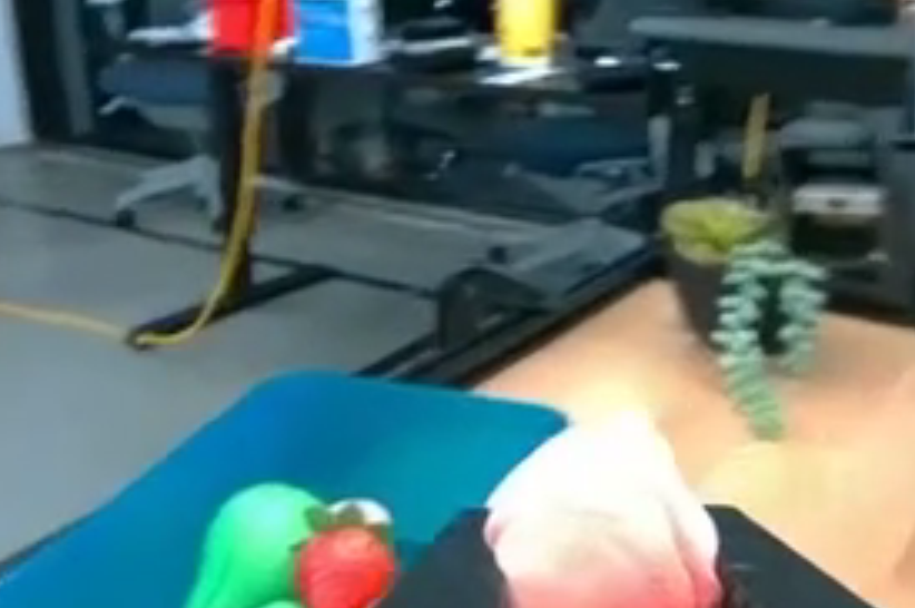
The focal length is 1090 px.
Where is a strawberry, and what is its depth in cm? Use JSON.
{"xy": [345, 566], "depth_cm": 35.0}
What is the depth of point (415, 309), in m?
3.119
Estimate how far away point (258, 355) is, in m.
2.788
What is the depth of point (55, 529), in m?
2.007
